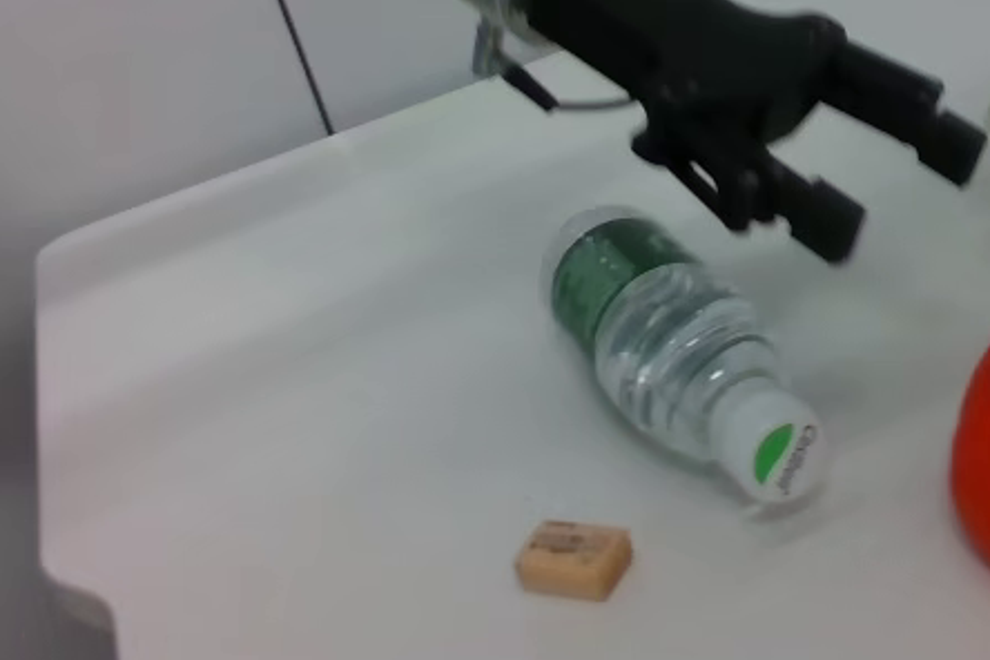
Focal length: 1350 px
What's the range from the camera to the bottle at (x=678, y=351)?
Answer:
About 461 millimetres from the camera.
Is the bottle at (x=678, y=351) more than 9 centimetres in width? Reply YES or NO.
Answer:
NO
